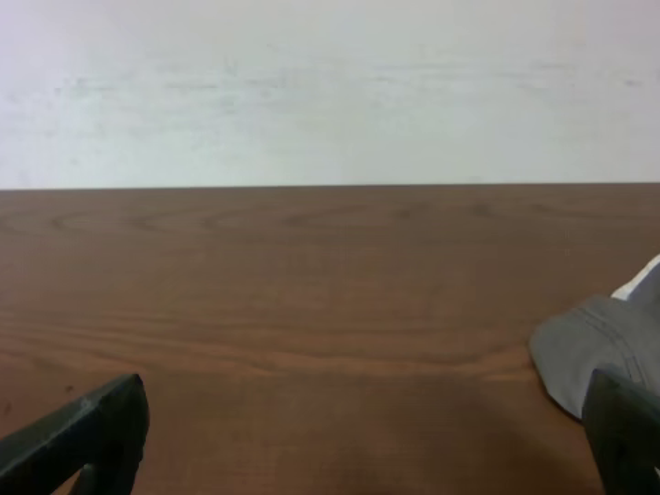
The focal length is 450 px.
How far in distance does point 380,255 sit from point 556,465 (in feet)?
0.83

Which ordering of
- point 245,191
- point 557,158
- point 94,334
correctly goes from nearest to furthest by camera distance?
point 94,334, point 557,158, point 245,191

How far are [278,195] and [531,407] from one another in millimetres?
410

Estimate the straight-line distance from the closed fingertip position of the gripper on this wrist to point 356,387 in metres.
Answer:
0.23

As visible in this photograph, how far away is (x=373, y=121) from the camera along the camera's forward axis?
0.55 meters

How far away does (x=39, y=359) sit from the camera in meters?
0.36

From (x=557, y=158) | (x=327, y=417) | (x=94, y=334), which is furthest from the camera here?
(x=557, y=158)

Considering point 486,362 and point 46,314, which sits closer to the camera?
point 486,362

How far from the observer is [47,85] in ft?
1.97

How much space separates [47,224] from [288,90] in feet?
1.12

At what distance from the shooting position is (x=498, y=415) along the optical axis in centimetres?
27.9

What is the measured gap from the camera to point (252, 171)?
2.000 feet

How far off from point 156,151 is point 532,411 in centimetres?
55.3

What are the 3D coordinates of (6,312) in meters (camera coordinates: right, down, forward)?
(-0.291, 0.059, 0.421)

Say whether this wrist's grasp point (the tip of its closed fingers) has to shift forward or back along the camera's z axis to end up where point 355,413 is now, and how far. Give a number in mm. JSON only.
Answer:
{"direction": "forward", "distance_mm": 197}

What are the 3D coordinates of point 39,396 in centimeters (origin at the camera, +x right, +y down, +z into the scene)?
(-20.5, 10.6, 33.0)

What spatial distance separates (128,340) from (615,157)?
0.56 meters

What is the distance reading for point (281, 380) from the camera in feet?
1.06

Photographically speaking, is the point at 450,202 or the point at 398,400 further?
the point at 450,202

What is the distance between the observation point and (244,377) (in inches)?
12.94

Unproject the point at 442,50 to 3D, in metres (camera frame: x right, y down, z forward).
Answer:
(0.126, -0.222, 0.490)

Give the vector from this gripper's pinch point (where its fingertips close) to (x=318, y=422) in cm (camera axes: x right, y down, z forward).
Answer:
(-1.4, 7.8, 19.4)

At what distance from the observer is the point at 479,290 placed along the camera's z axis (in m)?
0.39

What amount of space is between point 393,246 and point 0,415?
34.6 cm

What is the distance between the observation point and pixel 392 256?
451 mm

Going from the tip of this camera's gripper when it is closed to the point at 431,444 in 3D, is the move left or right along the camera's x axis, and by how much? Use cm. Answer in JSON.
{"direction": "right", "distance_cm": 5.5}
